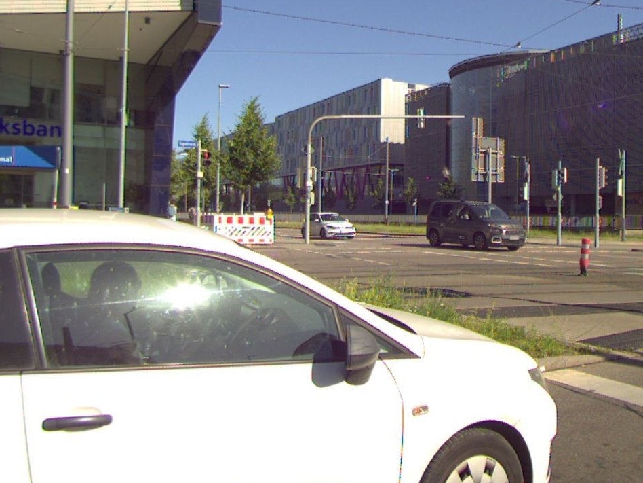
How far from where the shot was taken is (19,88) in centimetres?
3207

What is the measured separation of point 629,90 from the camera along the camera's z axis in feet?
248

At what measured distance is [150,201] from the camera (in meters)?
34.4

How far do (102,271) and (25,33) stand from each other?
30.9 m

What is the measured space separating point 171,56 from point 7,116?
9406mm

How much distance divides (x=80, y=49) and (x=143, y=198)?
7.44 metres

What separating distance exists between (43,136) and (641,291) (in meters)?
29.6

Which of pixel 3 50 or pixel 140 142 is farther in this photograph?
pixel 140 142

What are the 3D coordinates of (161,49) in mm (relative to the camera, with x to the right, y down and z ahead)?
(-7583, -8798, 31984)

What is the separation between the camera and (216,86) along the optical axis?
40644 mm

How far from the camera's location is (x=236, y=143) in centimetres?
3587

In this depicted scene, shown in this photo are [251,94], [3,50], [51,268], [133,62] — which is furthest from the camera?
[251,94]

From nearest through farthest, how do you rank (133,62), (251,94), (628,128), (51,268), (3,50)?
(51,268), (3,50), (133,62), (251,94), (628,128)

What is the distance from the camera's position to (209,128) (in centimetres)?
4530

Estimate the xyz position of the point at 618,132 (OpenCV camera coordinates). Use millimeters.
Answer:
(35469, -12452, 76804)

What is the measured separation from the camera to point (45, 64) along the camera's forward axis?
32518 mm

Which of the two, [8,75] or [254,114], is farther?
[254,114]

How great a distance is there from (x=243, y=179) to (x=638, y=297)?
28.4 meters

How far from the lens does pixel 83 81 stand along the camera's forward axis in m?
37.3

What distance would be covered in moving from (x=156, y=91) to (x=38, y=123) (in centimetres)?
581

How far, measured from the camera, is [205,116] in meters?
45.4

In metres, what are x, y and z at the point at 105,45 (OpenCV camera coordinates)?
(-9.95, -8.74, 31.34)

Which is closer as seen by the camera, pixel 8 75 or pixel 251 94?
pixel 8 75
